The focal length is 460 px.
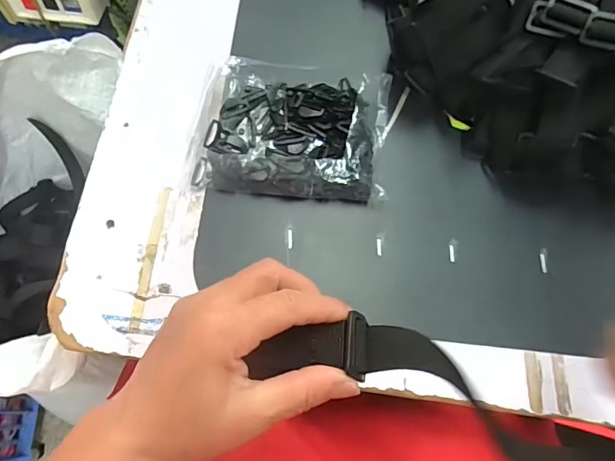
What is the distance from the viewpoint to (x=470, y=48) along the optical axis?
1.362 feet

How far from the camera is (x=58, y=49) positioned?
46.7 cm

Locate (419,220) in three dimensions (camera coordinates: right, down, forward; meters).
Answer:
(0.100, -0.009, 0.424)

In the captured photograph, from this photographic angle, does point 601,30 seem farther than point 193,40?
No

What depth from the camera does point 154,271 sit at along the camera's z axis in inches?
15.29

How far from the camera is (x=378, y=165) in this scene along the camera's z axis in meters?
0.441

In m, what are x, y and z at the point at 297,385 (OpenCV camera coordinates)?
(-0.005, 0.076, 0.228)

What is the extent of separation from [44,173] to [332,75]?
0.467 m

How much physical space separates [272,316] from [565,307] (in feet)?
0.963

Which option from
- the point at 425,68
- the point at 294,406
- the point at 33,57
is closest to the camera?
the point at 294,406

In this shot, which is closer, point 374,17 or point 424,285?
point 424,285

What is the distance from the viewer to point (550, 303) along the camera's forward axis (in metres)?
0.405

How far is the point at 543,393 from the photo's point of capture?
0.377m

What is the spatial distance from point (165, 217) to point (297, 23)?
26.0 centimetres

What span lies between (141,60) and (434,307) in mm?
379

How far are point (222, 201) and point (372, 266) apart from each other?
14.6cm

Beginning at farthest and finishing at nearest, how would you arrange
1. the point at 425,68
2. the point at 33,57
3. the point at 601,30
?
the point at 33,57 > the point at 425,68 > the point at 601,30

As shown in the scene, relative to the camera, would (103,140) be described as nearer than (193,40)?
Yes

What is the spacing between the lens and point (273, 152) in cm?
43.5

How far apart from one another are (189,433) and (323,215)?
0.812 feet

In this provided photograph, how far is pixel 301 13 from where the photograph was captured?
1.663 feet

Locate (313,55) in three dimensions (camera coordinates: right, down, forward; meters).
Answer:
(0.005, -0.182, 0.480)

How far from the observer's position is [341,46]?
486 mm
